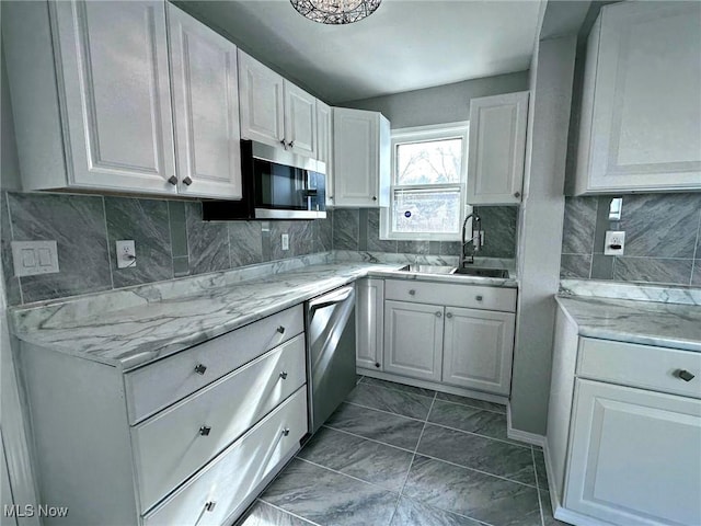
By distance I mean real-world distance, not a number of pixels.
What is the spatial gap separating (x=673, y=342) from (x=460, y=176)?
77.9 inches

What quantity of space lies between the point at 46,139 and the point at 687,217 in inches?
104

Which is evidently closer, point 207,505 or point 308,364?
point 207,505

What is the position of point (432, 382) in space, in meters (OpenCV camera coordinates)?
(0.62, 0.92, 2.45)

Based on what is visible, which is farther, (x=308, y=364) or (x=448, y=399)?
(x=448, y=399)

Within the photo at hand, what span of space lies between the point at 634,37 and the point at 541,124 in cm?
44

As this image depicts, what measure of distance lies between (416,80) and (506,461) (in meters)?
2.76

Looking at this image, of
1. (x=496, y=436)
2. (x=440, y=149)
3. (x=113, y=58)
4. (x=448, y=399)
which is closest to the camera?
(x=113, y=58)

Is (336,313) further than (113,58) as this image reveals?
Yes

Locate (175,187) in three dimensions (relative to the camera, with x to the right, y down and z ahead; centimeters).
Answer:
(-72, -31, 133)

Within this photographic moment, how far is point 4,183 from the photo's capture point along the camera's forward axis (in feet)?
3.53

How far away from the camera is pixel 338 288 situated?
2.09 meters

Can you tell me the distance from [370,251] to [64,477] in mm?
2489

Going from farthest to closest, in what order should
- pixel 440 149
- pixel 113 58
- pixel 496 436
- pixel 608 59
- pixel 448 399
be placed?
pixel 440 149
pixel 448 399
pixel 496 436
pixel 608 59
pixel 113 58

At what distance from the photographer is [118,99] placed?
3.65 feet

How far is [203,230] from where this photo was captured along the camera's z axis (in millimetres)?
1811

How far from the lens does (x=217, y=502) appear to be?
1.23m

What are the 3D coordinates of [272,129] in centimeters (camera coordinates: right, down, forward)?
(-46, -77, 187)

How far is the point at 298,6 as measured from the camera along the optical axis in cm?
148

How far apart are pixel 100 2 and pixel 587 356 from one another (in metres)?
2.15

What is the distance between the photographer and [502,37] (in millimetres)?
2043

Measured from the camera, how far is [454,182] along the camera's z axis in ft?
9.30

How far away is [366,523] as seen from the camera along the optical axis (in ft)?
4.55
